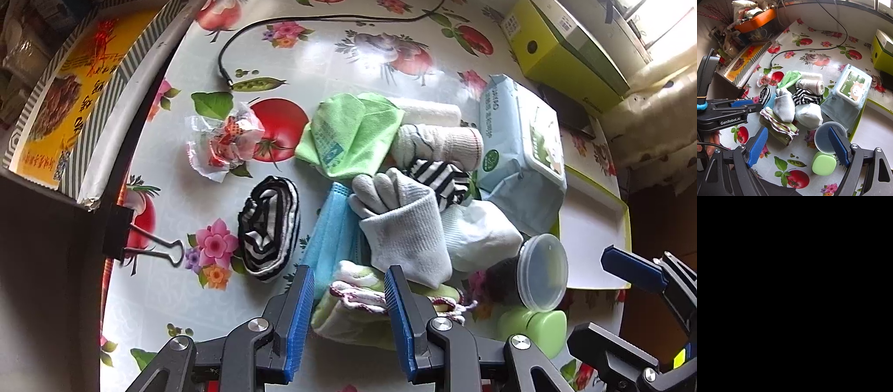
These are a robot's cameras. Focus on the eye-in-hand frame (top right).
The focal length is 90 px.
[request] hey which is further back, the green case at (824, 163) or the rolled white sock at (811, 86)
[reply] rolled white sock
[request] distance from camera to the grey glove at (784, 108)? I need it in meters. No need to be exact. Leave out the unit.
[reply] 0.22
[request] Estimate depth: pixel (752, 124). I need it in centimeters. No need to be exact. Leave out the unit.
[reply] 30
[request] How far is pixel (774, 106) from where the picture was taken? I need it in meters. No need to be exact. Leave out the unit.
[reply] 0.24
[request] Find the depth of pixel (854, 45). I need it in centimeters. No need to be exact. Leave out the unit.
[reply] 34
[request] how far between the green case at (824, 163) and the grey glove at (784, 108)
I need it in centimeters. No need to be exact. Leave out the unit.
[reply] 16
